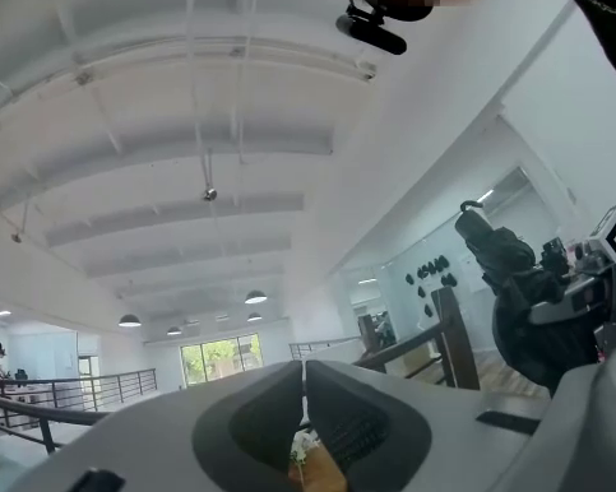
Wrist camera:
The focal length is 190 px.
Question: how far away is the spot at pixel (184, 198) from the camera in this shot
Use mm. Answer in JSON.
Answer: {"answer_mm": 2871}

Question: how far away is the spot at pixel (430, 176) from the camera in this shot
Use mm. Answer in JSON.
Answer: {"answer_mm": 1516}

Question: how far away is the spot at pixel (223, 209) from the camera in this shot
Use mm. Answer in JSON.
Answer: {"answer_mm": 3332}

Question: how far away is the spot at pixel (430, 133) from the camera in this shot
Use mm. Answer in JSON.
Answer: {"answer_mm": 1307}

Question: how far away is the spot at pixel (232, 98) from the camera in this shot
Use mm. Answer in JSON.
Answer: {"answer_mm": 1769}

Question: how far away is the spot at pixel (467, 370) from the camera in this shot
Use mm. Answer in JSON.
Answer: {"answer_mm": 1097}

